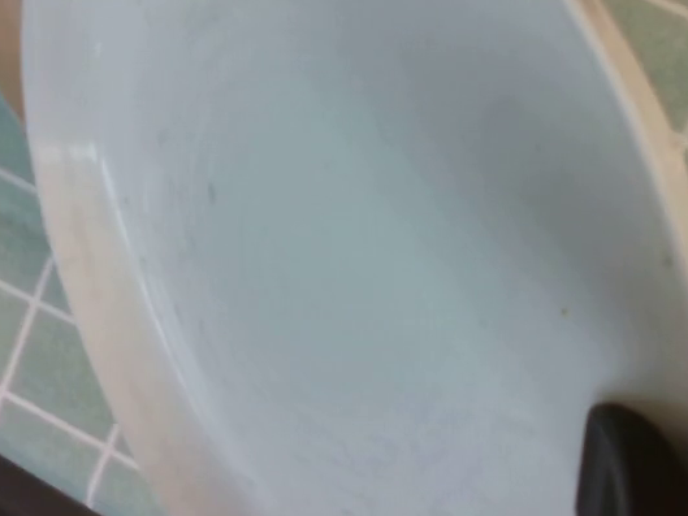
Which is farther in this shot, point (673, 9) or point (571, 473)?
point (673, 9)

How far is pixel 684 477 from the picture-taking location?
9.2 centimetres

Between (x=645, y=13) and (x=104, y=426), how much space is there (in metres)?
0.277

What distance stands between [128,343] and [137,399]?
18 millimetres

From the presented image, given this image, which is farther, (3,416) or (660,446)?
(3,416)

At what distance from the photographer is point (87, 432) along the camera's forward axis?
351mm

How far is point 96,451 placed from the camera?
0.351 m

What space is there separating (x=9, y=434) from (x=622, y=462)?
0.325 meters

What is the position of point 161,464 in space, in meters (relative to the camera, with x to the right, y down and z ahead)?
(-0.057, 0.065, 0.249)

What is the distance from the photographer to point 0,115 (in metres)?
0.341

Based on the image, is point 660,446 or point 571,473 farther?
point 571,473

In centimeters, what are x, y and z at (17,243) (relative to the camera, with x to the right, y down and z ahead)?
(-14.3, -0.6, 34.7)

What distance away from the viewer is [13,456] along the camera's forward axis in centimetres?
35.9

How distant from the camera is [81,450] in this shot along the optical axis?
353 millimetres

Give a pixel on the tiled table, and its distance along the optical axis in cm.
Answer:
(665, 66), 28.5 cm

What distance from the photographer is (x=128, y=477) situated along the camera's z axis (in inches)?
13.78

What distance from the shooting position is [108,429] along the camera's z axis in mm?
349

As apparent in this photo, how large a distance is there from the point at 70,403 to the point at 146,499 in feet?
0.177
